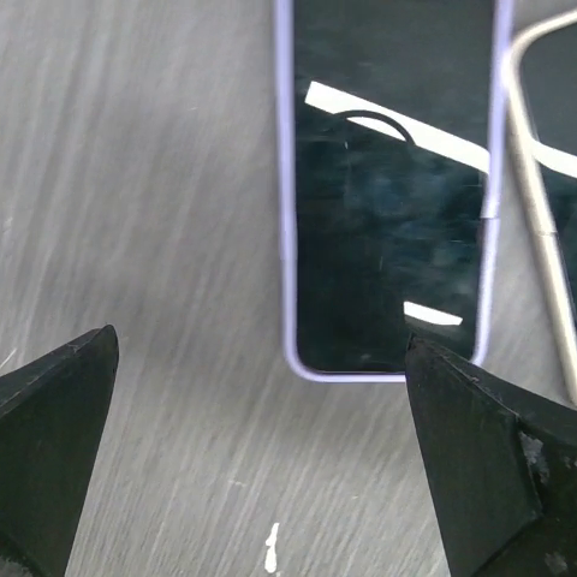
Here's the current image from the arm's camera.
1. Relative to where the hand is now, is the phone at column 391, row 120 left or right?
In this image, the phone at column 391, row 120 sits on the gripper's right.
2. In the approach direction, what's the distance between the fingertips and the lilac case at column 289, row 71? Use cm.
Looking down the gripper's axis, the fingertips are behind the lilac case at column 289, row 71 by 9.3 cm.
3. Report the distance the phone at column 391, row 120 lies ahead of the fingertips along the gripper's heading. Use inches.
Along where the gripper points, the separation between its tips and the phone at column 391, row 120 is 3.2 in.
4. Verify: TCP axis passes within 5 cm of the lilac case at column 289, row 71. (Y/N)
Y.
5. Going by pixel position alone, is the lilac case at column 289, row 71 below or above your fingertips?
The lilac case at column 289, row 71 appears above the fingertips in the photo.
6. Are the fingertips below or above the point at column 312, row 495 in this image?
The fingertips appear above the point at column 312, row 495 in the image.
